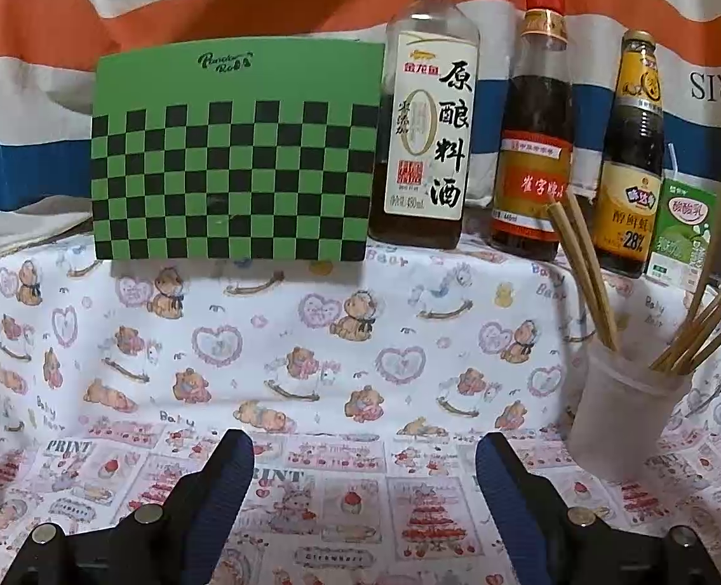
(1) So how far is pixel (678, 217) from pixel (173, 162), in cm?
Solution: Looks like 43.8cm.
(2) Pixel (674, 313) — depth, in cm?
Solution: 29.2cm from the camera.
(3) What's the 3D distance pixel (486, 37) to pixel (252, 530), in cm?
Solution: I'd say 39.7cm.
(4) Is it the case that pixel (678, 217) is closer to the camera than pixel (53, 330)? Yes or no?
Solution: no
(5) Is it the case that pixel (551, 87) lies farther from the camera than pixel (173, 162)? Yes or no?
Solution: yes
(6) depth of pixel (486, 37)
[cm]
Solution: Depth: 26.2cm.
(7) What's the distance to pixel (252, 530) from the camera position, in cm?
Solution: Depth: 19.1cm.
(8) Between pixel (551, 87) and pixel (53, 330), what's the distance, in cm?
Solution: About 44.1cm.
